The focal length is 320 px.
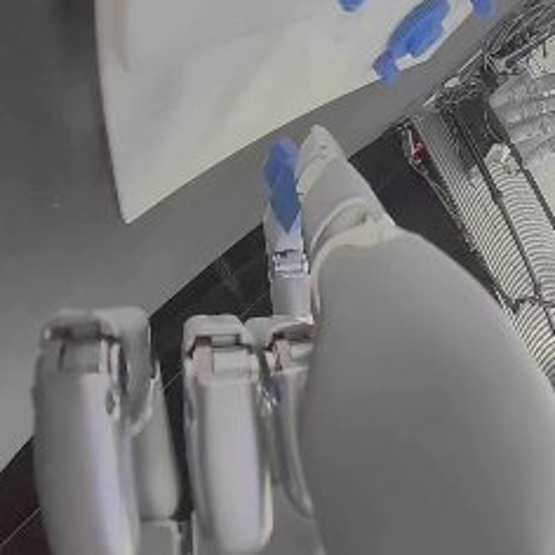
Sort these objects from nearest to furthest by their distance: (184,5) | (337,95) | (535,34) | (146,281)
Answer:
1. (184,5)
2. (337,95)
3. (146,281)
4. (535,34)

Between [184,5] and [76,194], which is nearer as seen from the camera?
[184,5]

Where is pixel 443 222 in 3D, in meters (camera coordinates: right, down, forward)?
(0.591, -0.165, 1.026)

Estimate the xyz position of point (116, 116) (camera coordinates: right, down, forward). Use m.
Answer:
(-0.066, -0.050, 0.115)

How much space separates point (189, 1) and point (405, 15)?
0.201 m

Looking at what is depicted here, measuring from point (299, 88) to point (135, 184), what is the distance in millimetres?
119

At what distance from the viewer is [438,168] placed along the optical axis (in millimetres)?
1082

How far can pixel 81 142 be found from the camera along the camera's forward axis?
0.391ft

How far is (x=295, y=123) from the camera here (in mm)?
281

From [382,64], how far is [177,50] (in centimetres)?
21.8

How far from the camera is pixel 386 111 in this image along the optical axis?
51.9 cm

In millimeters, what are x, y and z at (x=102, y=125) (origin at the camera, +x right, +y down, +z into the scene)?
(-76, -50, 122)

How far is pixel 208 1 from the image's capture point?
81 millimetres

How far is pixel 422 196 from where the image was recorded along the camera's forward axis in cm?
102.9

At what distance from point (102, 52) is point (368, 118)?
17.57 inches

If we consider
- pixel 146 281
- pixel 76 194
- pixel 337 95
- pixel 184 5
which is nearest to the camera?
pixel 184 5

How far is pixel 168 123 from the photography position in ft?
0.474

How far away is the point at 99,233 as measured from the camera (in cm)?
18.9

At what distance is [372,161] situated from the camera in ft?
3.213

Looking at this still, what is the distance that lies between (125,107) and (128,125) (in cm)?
1.1

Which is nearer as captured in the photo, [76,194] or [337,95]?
[76,194]

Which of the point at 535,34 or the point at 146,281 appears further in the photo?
the point at 535,34

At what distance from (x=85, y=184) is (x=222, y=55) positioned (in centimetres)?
8.1
